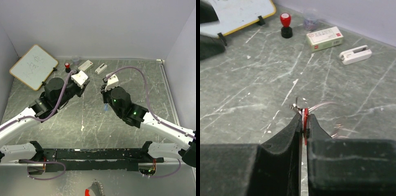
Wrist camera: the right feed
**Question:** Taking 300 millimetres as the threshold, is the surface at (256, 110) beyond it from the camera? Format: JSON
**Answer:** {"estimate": true}

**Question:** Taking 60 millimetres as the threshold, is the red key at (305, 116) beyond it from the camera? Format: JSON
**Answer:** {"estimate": true}

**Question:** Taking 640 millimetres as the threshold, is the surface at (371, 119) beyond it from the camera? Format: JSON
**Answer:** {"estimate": false}

